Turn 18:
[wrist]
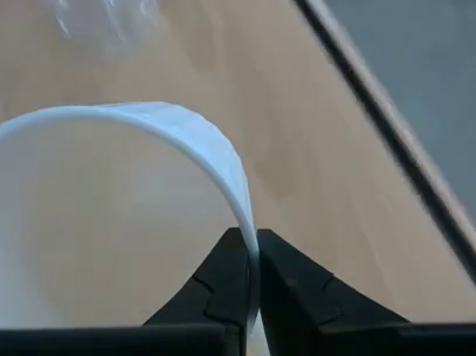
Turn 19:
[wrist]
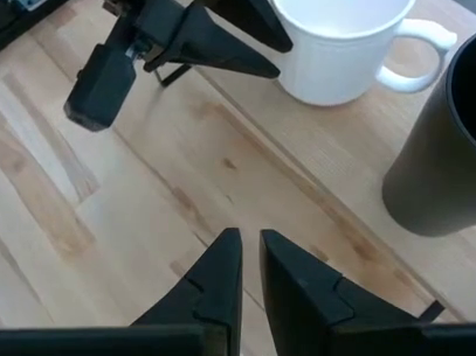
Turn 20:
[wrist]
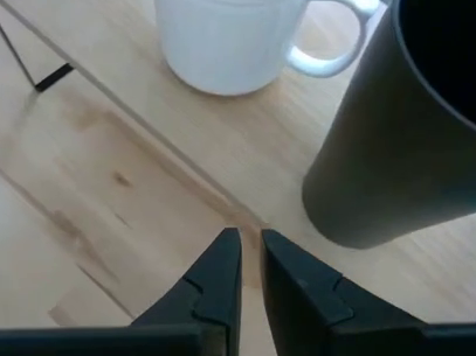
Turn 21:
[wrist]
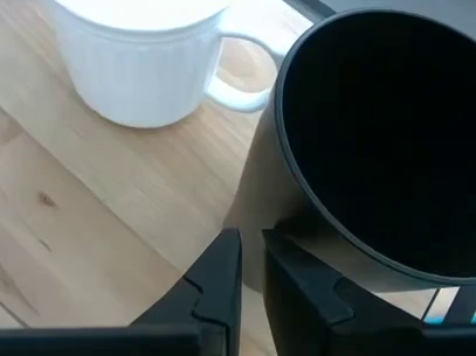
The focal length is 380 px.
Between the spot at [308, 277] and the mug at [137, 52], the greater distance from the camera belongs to the mug at [137, 52].
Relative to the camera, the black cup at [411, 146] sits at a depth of 14.3 cm.
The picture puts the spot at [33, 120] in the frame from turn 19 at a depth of 49.7 cm.
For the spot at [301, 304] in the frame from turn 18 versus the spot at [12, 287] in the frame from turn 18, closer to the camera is the spot at [301, 304] in the frame from turn 18.
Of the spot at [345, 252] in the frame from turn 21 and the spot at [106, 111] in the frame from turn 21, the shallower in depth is the spot at [345, 252] in the frame from turn 21.
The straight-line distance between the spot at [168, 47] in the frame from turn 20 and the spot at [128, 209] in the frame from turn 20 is 19.1 cm.
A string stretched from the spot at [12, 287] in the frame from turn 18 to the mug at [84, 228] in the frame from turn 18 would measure 2.9 cm.
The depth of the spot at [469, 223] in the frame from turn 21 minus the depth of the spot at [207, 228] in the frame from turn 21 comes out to -8.8 cm.
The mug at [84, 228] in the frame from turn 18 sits 13.2 cm from the camera.
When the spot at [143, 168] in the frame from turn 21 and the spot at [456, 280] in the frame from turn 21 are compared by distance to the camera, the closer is the spot at [456, 280] in the frame from turn 21.
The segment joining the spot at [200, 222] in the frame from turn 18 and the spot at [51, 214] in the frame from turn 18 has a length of 5.1 cm.
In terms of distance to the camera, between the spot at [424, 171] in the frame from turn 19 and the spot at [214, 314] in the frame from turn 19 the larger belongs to the spot at [424, 171] in the frame from turn 19.
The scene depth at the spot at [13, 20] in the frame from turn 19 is 53.3 cm.
